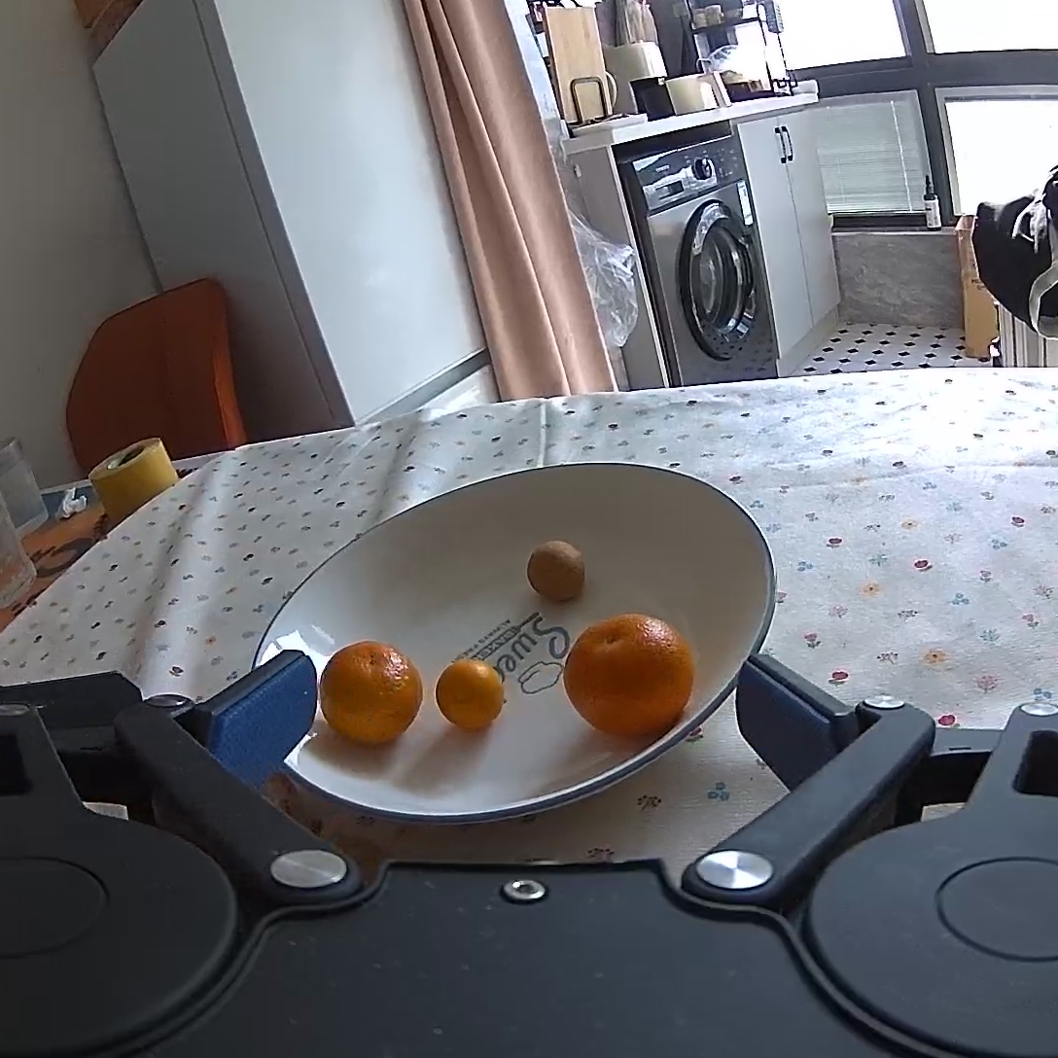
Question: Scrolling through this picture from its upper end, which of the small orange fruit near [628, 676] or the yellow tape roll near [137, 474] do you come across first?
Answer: the yellow tape roll

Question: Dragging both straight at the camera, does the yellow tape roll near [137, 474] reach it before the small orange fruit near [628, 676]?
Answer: no

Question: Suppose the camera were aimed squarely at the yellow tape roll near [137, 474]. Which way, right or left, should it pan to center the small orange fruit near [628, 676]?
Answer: right

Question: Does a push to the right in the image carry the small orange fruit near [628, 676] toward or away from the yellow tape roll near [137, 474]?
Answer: away from

